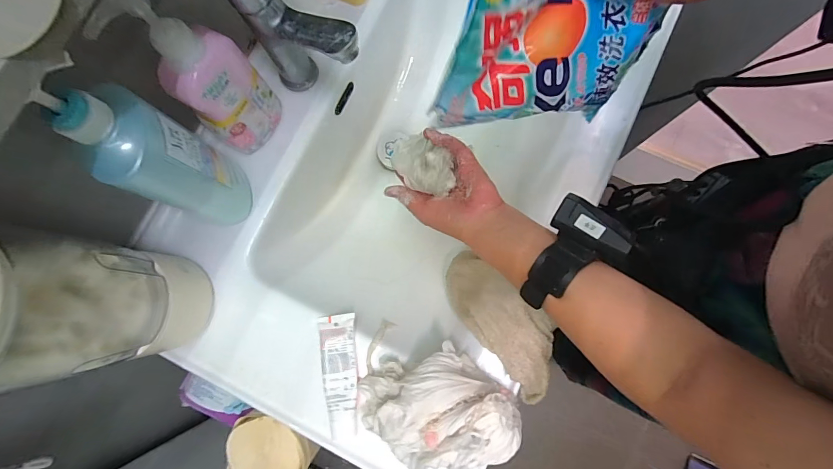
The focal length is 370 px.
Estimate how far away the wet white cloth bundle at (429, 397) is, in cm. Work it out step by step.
Edge pixels: (357, 407), (517, 406)
Actual size ≈ 16.9 cm
Apparent size = √((517 − 357)² + (407 − 406)²) = 160 px
Depth = focal length × actual size / apparent size = 370 × 16.9 / 160 = 39.1 cm
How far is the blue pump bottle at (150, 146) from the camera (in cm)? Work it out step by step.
Edge pixels: (58, 96), (246, 218)
Actual size ≈ 22.2 cm
Apparent size = √((246 − 58)² + (218 − 96)²) = 224 px
Depth = focal length × actual size / apparent size = 370 × 22.2 / 224 = 36.7 cm
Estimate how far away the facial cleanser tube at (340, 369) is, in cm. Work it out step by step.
Edge pixels: (336, 314), (343, 439)
Actual size ≈ 14.8 cm
Apparent size = √((343 − 336)² + (439 − 314)²) = 125 px
Depth = focal length × actual size / apparent size = 370 × 14.8 / 125 = 43.8 cm
